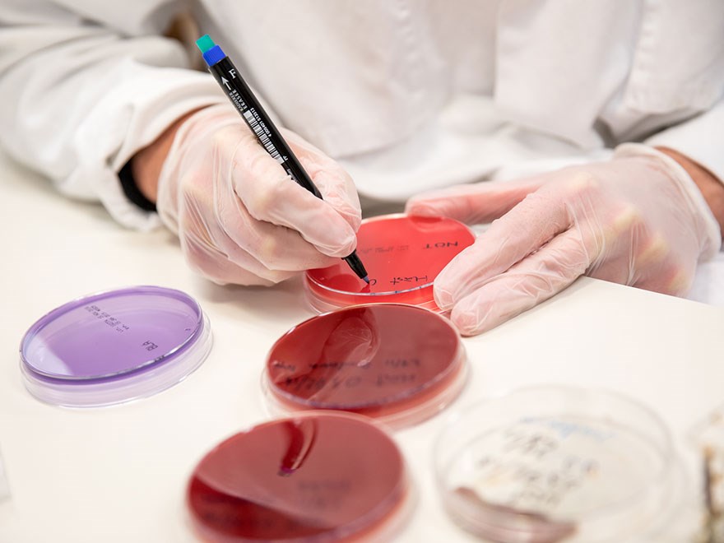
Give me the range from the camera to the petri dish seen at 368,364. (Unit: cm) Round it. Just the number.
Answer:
43
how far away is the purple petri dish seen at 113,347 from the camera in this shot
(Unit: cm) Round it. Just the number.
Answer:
48
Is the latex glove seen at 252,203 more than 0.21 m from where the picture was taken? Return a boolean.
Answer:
true
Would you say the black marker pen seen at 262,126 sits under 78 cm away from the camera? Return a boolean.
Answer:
true
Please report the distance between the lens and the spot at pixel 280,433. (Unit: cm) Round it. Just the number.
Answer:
40
